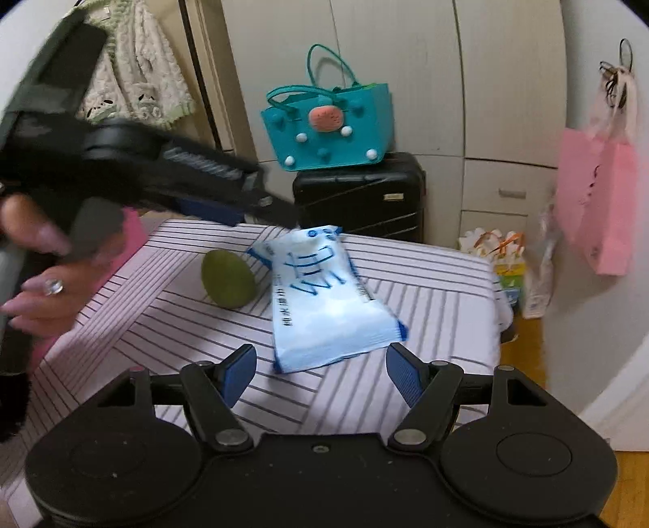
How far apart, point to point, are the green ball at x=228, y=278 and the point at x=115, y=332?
I'd say 12.8 cm.
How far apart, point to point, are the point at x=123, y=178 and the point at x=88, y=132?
I'd say 2.6 cm.
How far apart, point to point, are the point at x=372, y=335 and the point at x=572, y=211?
I'd say 69.0 cm.
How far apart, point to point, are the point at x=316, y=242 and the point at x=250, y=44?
I'd say 90.6 cm.
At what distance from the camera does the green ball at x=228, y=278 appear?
Around 21.6 cm.
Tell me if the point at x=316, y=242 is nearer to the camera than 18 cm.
Nope
